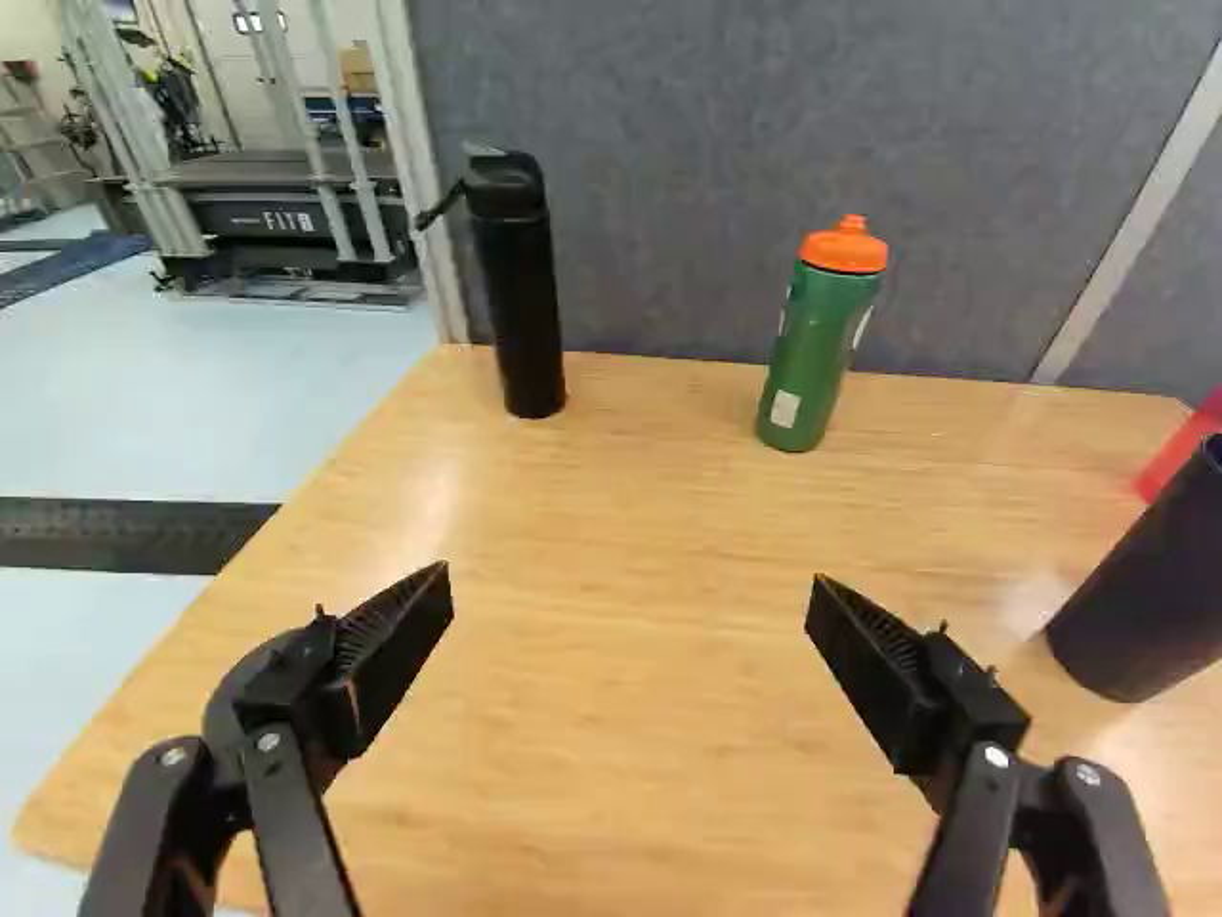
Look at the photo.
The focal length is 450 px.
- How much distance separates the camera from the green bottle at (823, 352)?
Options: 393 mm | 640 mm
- 393 mm
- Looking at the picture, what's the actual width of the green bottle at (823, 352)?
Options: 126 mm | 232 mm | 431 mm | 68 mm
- 68 mm
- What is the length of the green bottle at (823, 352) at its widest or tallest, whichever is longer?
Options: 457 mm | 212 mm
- 212 mm
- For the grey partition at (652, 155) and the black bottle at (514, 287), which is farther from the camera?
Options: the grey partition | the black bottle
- the grey partition
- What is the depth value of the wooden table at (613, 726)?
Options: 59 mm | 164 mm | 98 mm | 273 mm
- 273 mm
